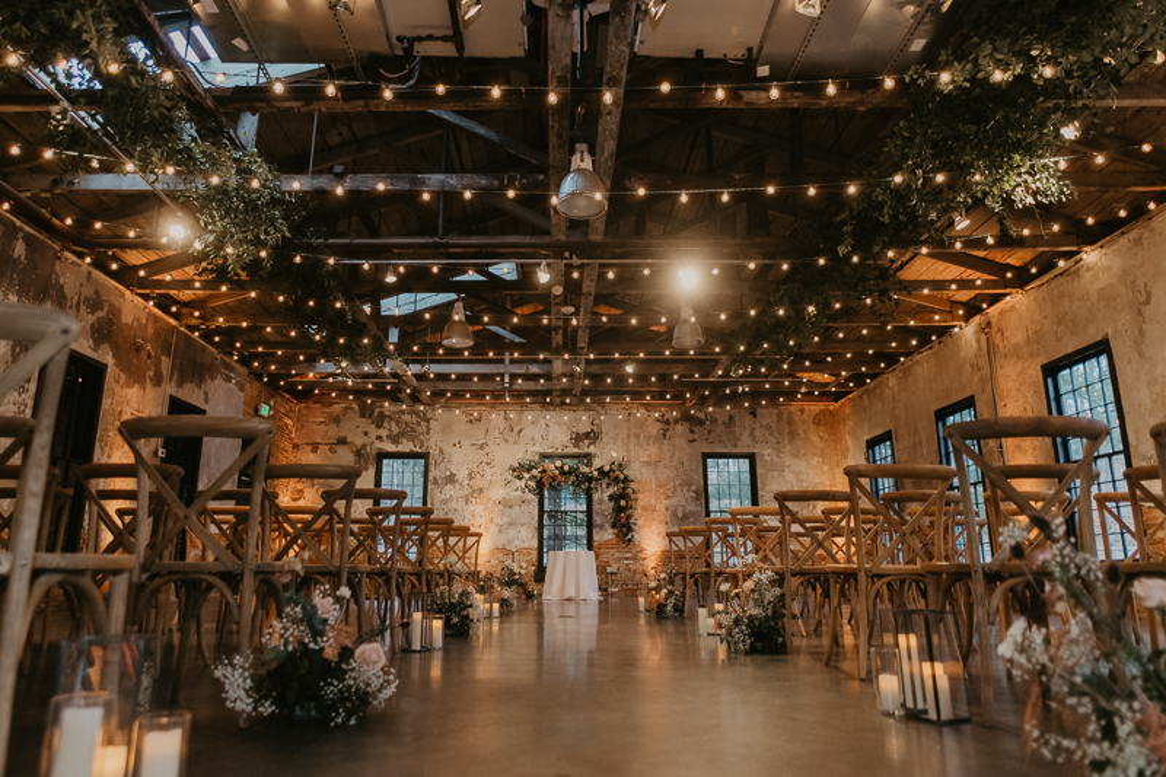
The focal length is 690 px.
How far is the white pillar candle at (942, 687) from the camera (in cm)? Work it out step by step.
Endpoints: (939, 662), (947, 720)
Real size: about 18.0 cm
Size in the image = sqrt((947 - 939)^2 + (720 - 662)^2) = 59 px
Depth = focal length * real size / size in the image = 690 * 18.0 / 59 = 210.5 cm
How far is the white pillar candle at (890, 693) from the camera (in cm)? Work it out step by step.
Endpoints: (887, 673), (890, 714)
Real size: about 13.2 cm
Size in the image = sqrt((890 - 887)^2 + (714 - 673)^2) = 41 px
Depth = focal length * real size / size in the image = 690 * 13.2 / 41 = 222.1 cm
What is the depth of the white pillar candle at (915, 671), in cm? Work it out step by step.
Endpoints: (910, 633), (919, 708)
Real size: about 23.5 cm
Size in the image = sqrt((919 - 910)^2 + (708 - 633)^2) = 76 px
Depth = focal length * real size / size in the image = 690 * 23.5 / 76 = 213.4 cm
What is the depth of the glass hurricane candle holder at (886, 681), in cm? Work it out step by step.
Endpoints: (883, 647), (890, 715)
Real size: about 22.2 cm
Size in the image = sqrt((890 - 883)^2 + (715 - 647)^2) = 68 px
Depth = focal length * real size / size in the image = 690 * 22.2 / 68 = 225.3 cm
